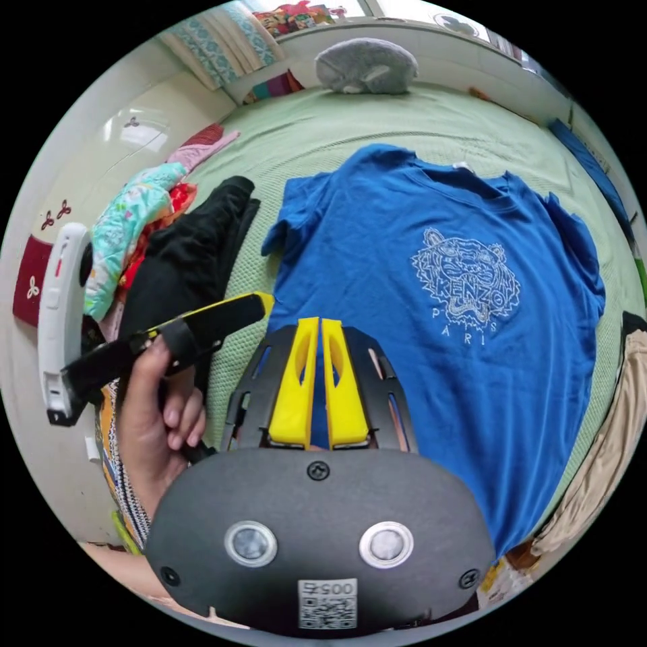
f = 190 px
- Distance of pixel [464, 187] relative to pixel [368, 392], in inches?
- Roughly 12 in in a straight line.
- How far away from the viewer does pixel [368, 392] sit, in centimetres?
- About 7 cm.
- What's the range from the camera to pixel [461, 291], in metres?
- It's roughly 0.16 m from the lens.
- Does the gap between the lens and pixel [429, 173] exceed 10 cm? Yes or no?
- Yes.
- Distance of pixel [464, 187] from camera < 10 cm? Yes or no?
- No.
